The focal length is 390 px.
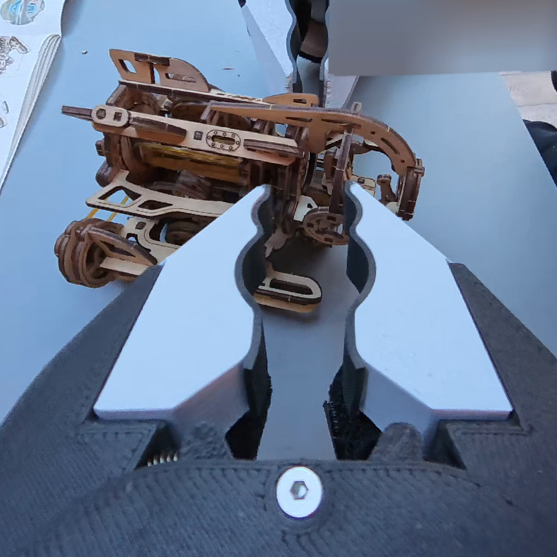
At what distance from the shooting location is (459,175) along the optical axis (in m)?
0.219

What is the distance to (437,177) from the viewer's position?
21.9 cm

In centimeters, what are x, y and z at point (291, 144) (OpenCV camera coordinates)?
(0.5, -4.9, 13.2)

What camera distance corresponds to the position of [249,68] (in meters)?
0.268

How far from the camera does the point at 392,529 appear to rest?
0.166 feet

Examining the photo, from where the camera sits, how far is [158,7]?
30.4 centimetres

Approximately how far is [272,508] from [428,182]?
207 mm

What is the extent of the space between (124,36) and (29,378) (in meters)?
0.254

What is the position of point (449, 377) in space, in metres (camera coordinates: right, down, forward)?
(0.031, 0.017, 0.069)

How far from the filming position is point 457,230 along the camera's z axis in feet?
0.671

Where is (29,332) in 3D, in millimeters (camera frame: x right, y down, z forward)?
(-114, 22, 197)

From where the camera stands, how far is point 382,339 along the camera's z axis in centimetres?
7.7

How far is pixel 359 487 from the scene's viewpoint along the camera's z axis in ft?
0.179

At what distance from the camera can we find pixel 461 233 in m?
0.203
